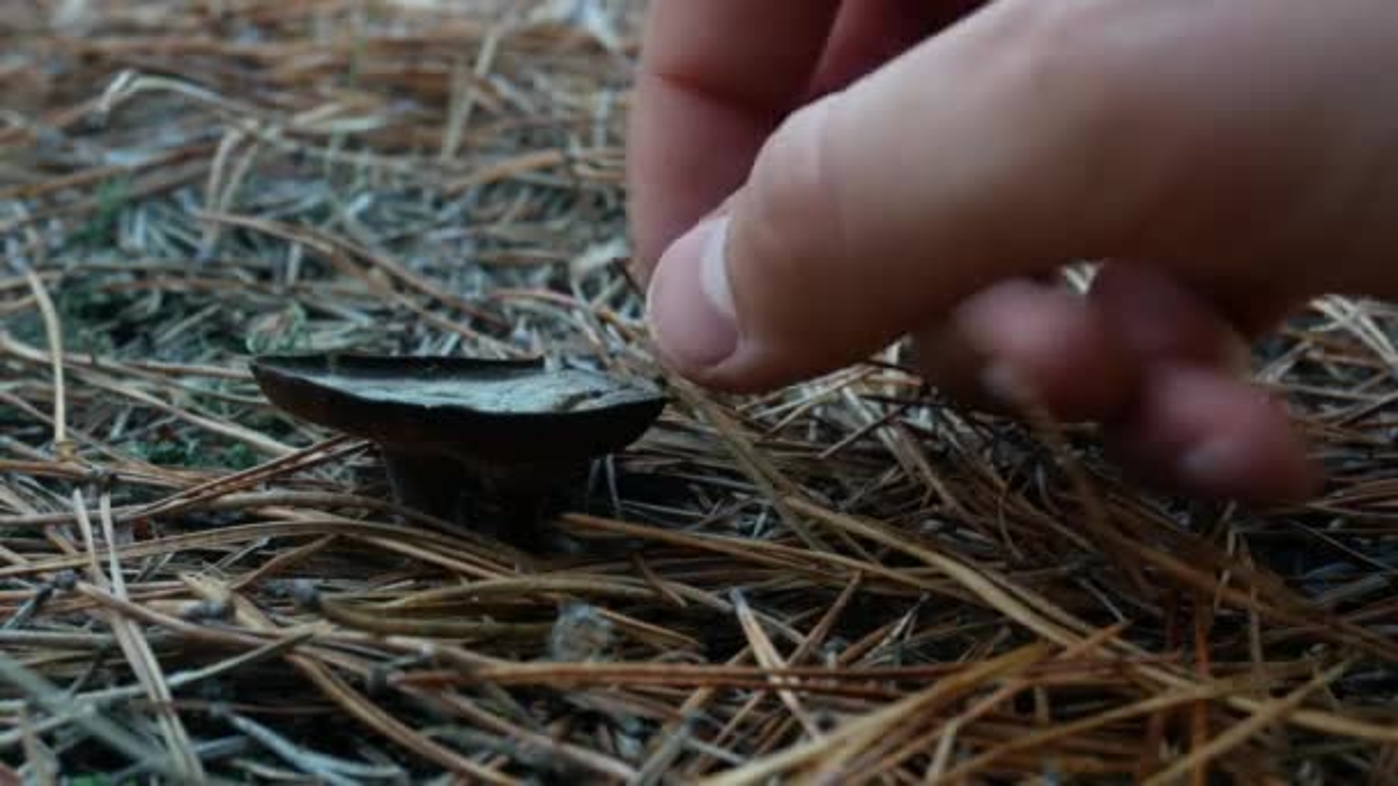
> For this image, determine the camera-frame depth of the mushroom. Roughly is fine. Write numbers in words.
twenty-one centimetres
